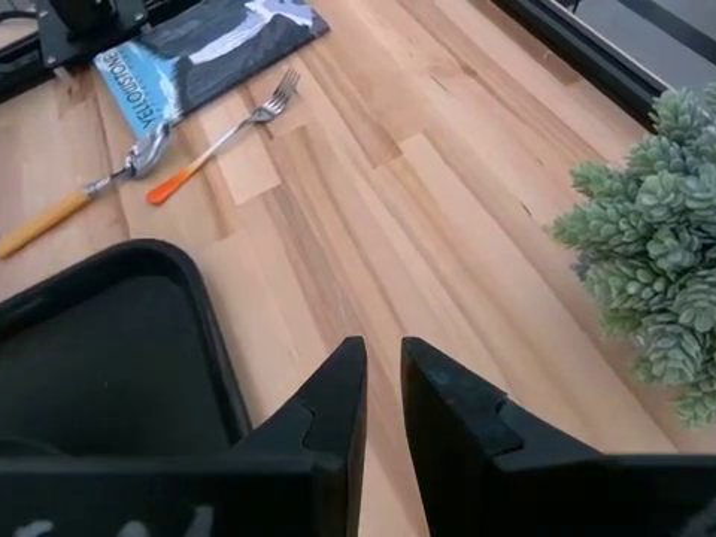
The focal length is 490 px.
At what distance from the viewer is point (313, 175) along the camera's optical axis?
397 mm

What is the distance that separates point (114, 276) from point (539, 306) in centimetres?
31.4

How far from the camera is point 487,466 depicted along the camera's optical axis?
0.06m

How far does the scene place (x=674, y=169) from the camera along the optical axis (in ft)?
0.68

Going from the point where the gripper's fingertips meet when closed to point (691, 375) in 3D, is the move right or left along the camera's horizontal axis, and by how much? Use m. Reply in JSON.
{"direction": "right", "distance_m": 0.122}

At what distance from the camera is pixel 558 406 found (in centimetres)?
28.0

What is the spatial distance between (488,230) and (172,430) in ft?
0.83

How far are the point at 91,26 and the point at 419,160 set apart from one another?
421 mm

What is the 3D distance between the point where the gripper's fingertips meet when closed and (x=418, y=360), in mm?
19

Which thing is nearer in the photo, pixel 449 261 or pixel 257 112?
pixel 449 261

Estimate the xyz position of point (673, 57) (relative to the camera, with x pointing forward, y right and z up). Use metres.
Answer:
(1.461, 0.939, 0.628)

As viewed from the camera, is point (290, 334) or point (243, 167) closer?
point (290, 334)

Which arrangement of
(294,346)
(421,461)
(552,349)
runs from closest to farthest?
1. (421,461)
2. (552,349)
3. (294,346)

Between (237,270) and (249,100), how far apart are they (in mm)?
187

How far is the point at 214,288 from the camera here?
36.1 cm

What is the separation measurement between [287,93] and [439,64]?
0.460 ft

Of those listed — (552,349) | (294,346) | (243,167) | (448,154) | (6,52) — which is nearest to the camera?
(552,349)

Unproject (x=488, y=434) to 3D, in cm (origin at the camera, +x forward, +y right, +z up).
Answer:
(6.3, 1.7, -2.2)

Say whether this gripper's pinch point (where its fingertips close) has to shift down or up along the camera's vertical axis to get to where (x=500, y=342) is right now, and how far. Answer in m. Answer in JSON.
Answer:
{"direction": "down", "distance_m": 0.027}

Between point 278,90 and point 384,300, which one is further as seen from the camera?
point 278,90

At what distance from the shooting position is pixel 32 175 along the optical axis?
467mm

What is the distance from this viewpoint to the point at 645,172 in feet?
0.71

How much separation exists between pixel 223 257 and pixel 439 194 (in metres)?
0.17

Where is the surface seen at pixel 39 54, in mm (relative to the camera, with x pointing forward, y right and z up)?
(539, -365, 245)

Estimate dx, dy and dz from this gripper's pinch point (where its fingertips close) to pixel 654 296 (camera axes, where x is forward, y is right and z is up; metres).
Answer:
(0.091, 0.114, 0.008)

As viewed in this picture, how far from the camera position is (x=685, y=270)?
0.20 m

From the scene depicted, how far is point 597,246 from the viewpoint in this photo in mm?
217
